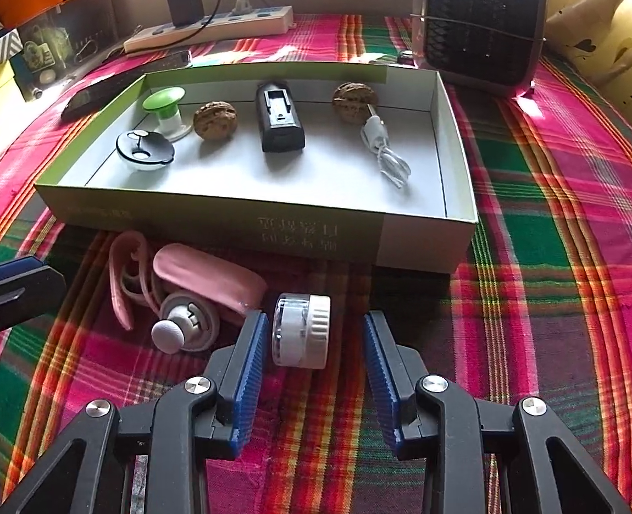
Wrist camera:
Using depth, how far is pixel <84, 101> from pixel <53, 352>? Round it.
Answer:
roughly 0.29 meters
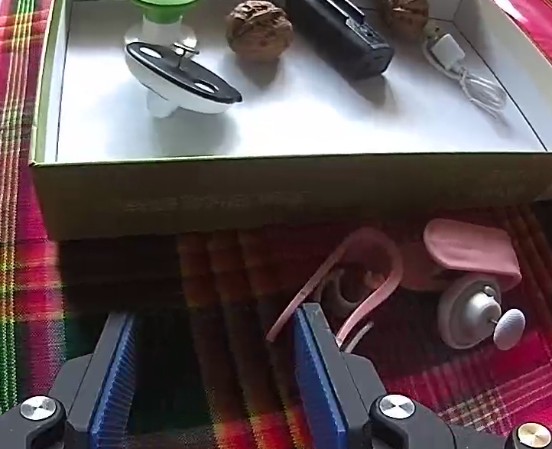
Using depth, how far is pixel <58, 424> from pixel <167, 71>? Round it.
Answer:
roughly 0.12 meters
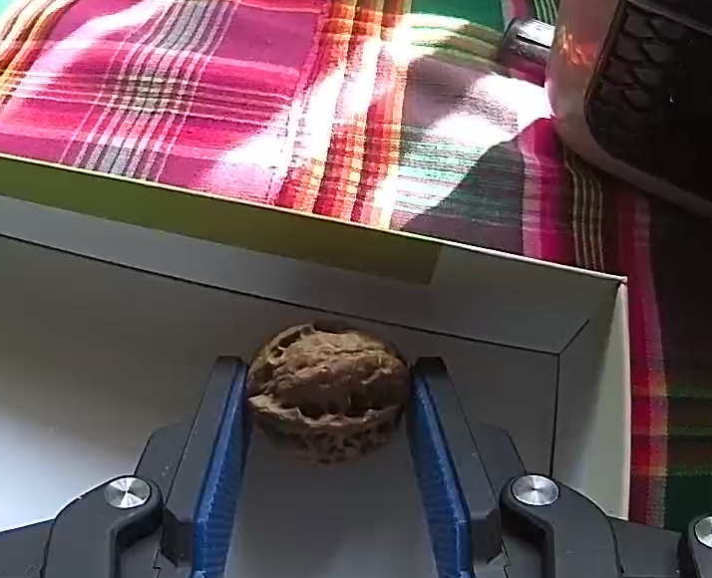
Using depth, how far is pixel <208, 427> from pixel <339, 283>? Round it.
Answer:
roughly 0.04 meters
